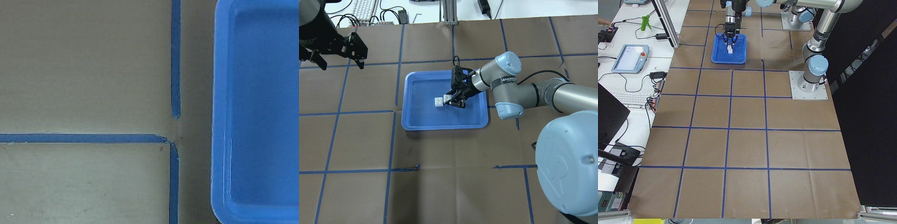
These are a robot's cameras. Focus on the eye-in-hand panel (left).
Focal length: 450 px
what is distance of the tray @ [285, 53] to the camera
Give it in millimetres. roughly 507 mm
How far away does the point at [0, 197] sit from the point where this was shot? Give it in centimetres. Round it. roughly 51 cm
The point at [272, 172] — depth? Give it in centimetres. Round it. roughly 51 cm
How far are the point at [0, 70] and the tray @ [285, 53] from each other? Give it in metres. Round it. roughly 0.32 m
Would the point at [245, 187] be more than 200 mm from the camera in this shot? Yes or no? yes
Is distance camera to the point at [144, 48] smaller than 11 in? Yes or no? no
